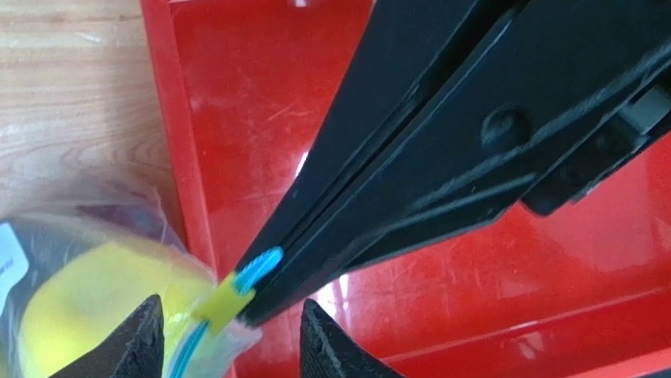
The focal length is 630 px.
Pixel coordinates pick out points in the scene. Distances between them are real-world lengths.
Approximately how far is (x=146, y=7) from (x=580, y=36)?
237 mm

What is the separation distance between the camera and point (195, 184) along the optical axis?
31.1 centimetres

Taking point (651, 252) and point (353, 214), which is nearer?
point (353, 214)

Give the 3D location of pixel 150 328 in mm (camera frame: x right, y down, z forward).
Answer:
(-37, 28, 120)

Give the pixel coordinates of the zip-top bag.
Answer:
(43, 259)

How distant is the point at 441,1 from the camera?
0.123 metres

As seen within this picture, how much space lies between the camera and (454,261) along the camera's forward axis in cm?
45.1

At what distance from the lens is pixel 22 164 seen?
350 mm

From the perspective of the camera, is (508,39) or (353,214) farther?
(353,214)

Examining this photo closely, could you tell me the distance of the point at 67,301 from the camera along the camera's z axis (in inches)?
7.94

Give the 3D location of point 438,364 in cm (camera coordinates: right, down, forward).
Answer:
(6.8, 11.9, 43.1)

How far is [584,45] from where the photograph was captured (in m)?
0.112

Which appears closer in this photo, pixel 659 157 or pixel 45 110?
pixel 45 110

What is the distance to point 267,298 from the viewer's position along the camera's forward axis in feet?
0.504

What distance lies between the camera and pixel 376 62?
13.4 cm

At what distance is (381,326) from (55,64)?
0.886ft

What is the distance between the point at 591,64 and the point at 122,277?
15.0cm

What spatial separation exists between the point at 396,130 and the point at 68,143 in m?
0.283
